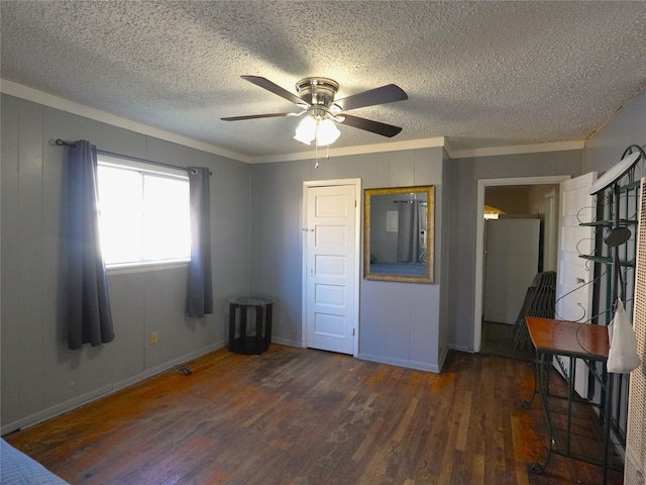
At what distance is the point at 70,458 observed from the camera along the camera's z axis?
2.09m

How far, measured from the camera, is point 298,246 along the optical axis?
4.16 metres

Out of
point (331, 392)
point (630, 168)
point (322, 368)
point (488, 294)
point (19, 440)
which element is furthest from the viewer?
point (488, 294)

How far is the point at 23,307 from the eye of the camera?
236 centimetres

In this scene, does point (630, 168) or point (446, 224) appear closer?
point (630, 168)

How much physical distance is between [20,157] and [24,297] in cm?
98

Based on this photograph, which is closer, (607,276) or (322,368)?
(607,276)

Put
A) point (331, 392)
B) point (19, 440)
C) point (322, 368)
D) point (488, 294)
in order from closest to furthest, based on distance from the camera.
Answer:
point (19, 440), point (331, 392), point (322, 368), point (488, 294)

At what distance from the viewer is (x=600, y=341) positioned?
209cm

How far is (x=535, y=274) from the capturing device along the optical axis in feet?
16.8

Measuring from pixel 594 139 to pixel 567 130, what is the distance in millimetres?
274

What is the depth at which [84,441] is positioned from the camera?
226cm

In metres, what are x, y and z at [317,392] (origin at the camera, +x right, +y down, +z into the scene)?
(-0.05, 1.34, 3.01)

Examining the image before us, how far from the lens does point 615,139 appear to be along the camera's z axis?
8.50 ft

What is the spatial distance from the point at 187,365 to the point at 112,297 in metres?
1.11

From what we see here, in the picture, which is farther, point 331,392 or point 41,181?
point 331,392

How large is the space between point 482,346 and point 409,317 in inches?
53.9

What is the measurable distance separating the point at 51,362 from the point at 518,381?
4.02 meters

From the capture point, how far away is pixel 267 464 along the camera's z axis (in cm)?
207

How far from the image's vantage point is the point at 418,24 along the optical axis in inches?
60.8

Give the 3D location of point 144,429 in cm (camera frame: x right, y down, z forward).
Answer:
(-128, 134, 240)

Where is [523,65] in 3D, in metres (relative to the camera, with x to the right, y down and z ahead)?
(1.14, -1.01, 1.90)

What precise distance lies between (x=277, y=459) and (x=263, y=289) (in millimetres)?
2470
